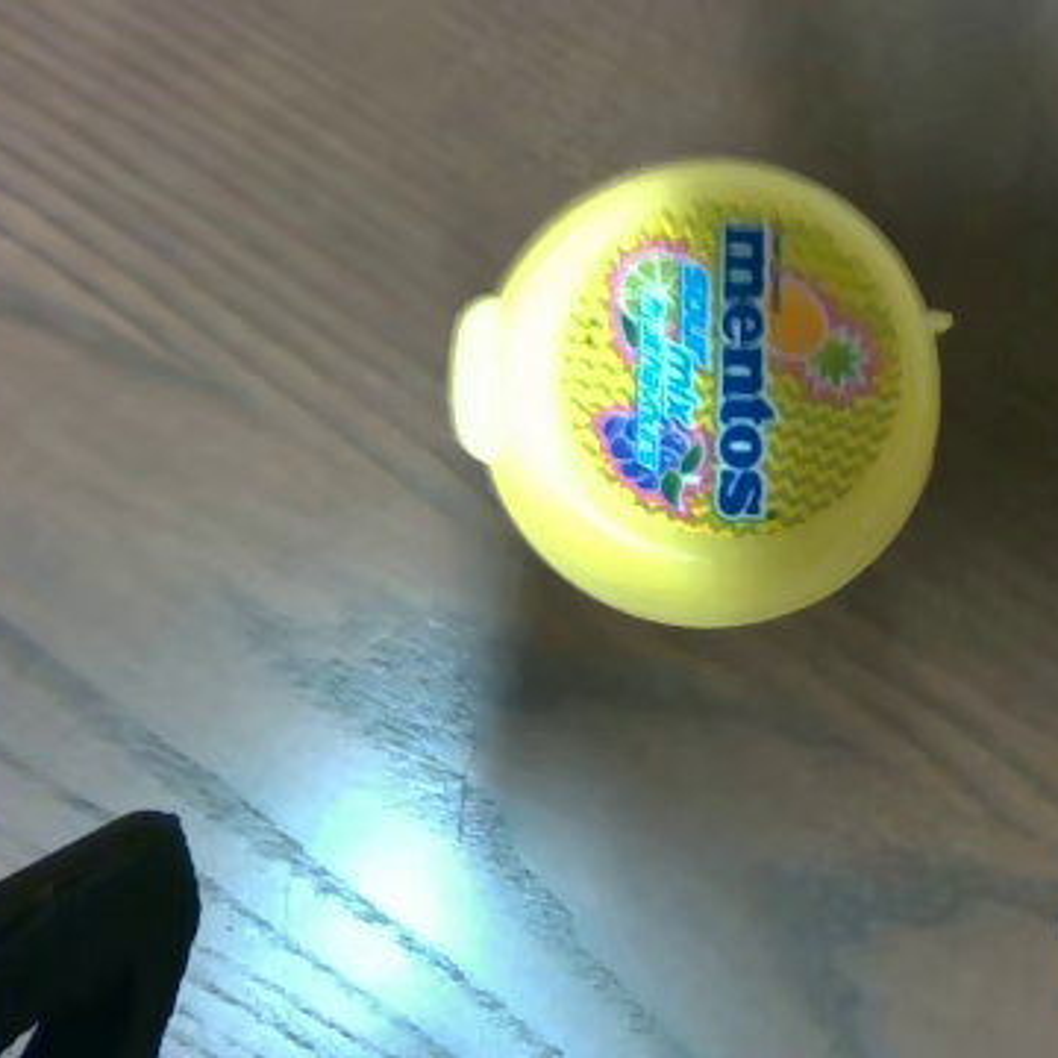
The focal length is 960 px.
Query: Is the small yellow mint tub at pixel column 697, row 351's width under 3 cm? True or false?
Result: False
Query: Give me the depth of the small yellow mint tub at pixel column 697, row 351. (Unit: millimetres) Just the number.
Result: 106
